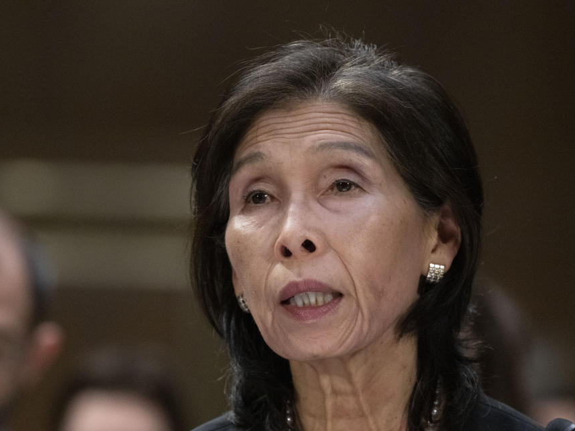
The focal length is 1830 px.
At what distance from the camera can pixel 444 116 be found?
430cm

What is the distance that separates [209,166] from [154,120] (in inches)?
159

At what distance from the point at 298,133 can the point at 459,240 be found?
0.51 metres

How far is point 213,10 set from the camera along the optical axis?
27.9 ft

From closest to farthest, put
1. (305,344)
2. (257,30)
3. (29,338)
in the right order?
1. (305,344)
2. (29,338)
3. (257,30)

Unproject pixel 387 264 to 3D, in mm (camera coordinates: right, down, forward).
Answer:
(218, 108, 3986)

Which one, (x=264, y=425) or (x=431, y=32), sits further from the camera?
(x=431, y=32)

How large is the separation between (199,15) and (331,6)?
25.2 inches

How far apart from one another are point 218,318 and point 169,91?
3827mm

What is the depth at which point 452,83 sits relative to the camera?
8.50 m

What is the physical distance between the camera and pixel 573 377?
319 inches

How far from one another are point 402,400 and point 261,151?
657 mm

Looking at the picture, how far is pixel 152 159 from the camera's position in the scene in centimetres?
836

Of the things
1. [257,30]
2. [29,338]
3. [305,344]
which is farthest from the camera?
[257,30]

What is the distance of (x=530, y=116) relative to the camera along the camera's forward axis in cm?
857

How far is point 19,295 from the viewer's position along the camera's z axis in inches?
245

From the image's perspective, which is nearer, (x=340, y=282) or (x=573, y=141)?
(x=340, y=282)

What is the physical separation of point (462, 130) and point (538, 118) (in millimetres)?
4262

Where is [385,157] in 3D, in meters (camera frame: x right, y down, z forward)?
(0.22, -0.13, 4.07)

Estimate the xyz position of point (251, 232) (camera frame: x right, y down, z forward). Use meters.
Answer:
(-0.08, 0.04, 4.12)

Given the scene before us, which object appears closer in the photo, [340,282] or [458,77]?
[340,282]

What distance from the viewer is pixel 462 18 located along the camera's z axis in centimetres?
840

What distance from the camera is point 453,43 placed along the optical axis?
8465 millimetres
